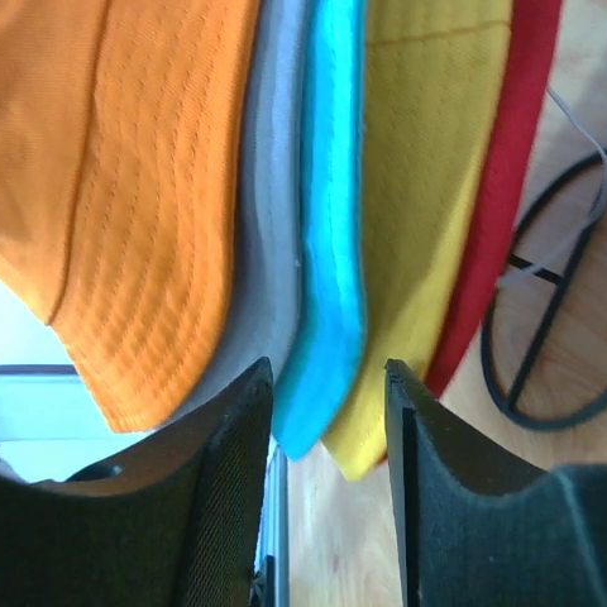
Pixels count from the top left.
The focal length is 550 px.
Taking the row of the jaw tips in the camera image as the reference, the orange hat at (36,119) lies above it.
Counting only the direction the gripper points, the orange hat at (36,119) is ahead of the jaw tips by 5.5 centimeters.
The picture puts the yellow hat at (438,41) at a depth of 12.8 centimeters.
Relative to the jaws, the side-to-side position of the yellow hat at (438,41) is 2.6 centimeters right.
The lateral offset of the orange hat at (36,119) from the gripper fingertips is 8.4 centimeters left.
